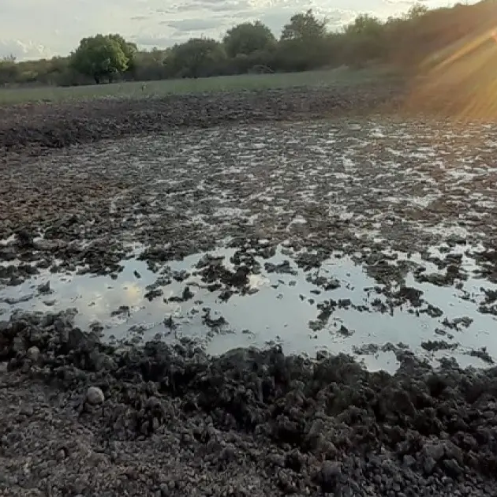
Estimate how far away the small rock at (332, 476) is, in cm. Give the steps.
Edges: (330, 460), (330, 492)
Real span ~ 17.8 cm
Span in pixels = 492 - 460 = 32 px
Focal length ~ 580 px
Depth = focal length * real span / span in pixels = 580 * 17.8 / 32 = 322.6 cm
